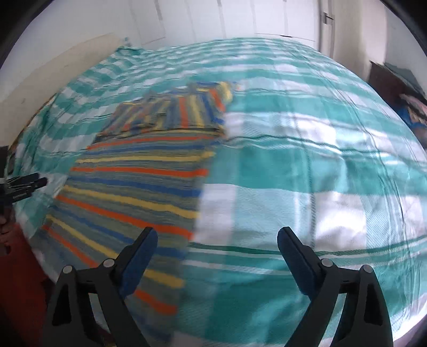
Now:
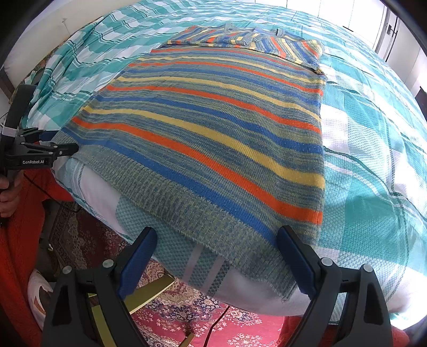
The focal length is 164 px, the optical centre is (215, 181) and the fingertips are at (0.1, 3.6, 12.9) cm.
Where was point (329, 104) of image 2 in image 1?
[215, 181]
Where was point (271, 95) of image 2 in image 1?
[153, 200]
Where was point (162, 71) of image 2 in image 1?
[88, 182]
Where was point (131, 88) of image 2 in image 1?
[72, 202]
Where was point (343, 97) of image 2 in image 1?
[240, 158]
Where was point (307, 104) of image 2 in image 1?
[183, 199]
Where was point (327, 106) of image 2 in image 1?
[211, 185]
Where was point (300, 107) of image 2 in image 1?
[174, 207]
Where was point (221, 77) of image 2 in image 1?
[121, 188]
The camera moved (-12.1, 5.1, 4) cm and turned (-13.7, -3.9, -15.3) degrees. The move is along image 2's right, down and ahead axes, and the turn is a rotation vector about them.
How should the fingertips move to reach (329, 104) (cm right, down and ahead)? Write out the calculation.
Match in image 1: (215, 181)
Lens distortion: too large to triangulate
Estimated depth: about 14.6 cm
Right of the camera: about 13.7 cm
Down from the camera: about -9.3 cm
Offset = (right, down, depth) - fingertips = (13.7, -9.3, 14.6) - (0.1, 3.6, 12.9) = (13.6, -12.9, 1.7) cm
Between the fingers? no
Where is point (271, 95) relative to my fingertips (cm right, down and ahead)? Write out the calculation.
Match in image 1: (153, 200)
Lens distortion: too large to triangulate
Estimated depth: about 15.3 cm
Right of the camera: about 6.0 cm
Down from the camera: about -9.3 cm
Offset = (right, down, depth) - fingertips = (6.0, -9.3, 15.3) - (0.1, 3.6, 12.9) = (5.9, -12.9, 2.4) cm
Between the fingers? no
